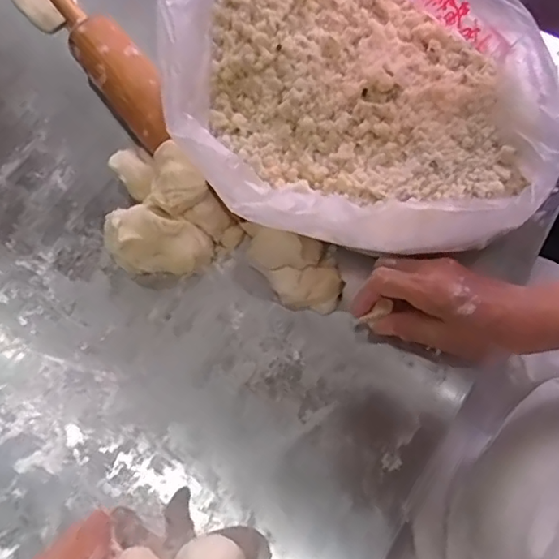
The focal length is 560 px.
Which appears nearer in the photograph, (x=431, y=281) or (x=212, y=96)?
(x=431, y=281)

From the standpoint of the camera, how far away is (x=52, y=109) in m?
0.593

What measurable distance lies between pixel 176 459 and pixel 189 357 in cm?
8.2

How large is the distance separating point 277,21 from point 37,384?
385 mm

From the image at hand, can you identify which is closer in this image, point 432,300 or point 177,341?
point 432,300

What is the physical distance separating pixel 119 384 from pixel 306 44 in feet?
1.131

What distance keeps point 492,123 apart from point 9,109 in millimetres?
483

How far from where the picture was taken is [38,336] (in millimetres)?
531

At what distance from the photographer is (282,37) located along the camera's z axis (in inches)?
19.86

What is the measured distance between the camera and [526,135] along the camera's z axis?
1.340ft

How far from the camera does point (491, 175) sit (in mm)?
419

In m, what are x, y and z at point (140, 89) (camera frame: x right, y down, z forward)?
(-0.125, -0.174, 0.513)

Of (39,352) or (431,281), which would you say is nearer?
(431,281)

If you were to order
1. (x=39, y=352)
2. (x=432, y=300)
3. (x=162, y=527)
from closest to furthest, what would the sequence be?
(x=432, y=300) < (x=162, y=527) < (x=39, y=352)

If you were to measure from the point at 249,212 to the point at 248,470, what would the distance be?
21.6 centimetres

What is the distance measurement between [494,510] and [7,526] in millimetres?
385

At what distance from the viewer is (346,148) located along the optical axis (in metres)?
0.476

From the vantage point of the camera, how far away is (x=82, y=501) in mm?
488

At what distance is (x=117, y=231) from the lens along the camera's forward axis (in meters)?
0.489

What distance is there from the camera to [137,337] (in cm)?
51.6

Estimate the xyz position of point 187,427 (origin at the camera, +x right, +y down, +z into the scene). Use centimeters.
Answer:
(-7.4, 12.2, 49.3)

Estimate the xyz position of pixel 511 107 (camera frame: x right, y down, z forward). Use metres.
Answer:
(0.186, -0.138, 0.419)

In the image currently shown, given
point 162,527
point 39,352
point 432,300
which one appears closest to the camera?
point 432,300
